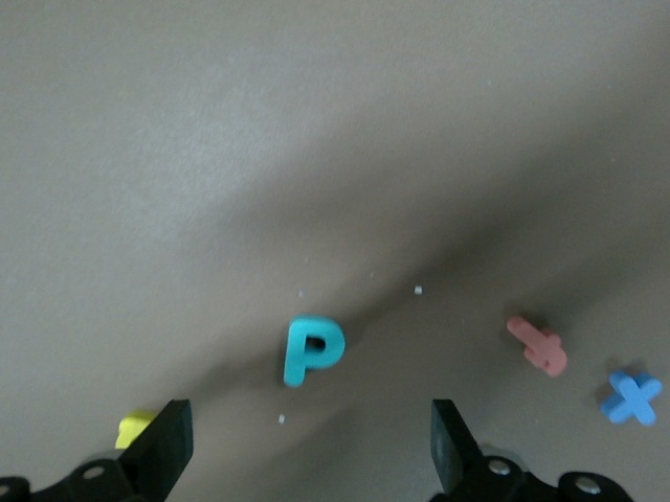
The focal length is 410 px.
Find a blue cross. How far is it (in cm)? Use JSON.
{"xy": [635, 391], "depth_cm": 20.3}
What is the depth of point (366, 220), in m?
0.179
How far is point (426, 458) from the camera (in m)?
0.204
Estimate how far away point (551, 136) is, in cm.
18.0
